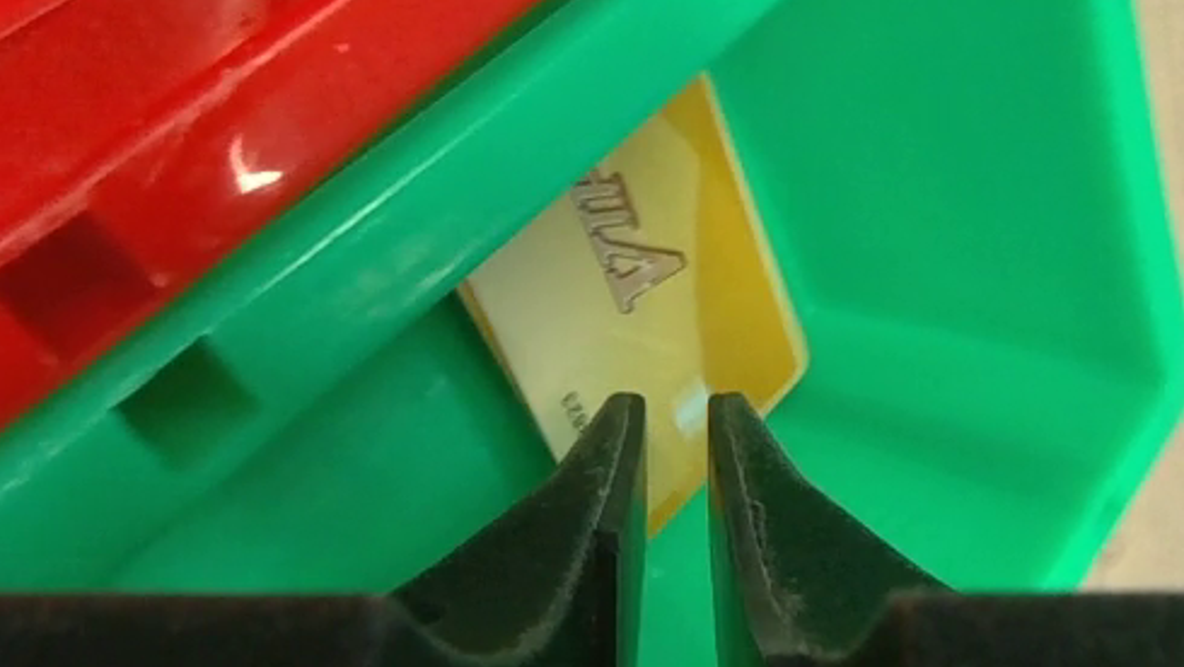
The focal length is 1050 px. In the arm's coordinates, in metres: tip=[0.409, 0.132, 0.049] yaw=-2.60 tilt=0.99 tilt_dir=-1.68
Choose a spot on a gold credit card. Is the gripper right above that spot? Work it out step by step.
Gold credit card: pixel (646, 288)
Where the gripper would land: (564, 379)
Error right in the image ≈ 0.017 m
Error up in the image ≈ 0.013 m
Image right, in the arm's axes = (cos(yaw), sin(yaw)) = (cos(-2.60), sin(-2.60)) = (-0.857, -0.516)
Image up, in the arm's axes = (-sin(yaw), cos(yaw)) = (0.516, -0.857)
Move = error right × image right + error up × image up = 0.017 × (-0.857, -0.516) + 0.013 × (0.516, -0.857) = (-0.008, -0.020) m
New position = tip + move = (0.409, 0.132) + (-0.008, -0.020) = (0.401, 0.112) m
Length of the move = √((-0.008)² + (-0.020)²) = 0.022 m
Lined up (within 0.02 m)? 0.022 ≥ 0.02, so no
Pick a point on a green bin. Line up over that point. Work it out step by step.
Green bin: pixel (996, 71)
Where the gripper would land: (564, 379)
Error right in the image ≈ 0.046 m
Error up in the image ≈ 0.048 m
Image right, in the arm's axes = (cos(yaw), sin(yaw)) = (cos(-2.60), sin(-2.60)) = (-0.857, -0.516)
Image up, in the arm's axes = (-sin(yaw), cos(yaw)) = (0.516, -0.857)
Move = error right × image right + error up × image up = 0.046 × (-0.857, -0.516) + 0.048 × (0.516, -0.857) = (-0.015, -0.065) m
New position = tip + move = (0.409, 0.132) + (-0.015, -0.065) = (0.394, 0.067) m
Length of the move = √((-0.015)² + (-0.065)²) = 0.067 m
Lined up before the move (within 0.02 m)? 0.067 ≥ 0.02, so no
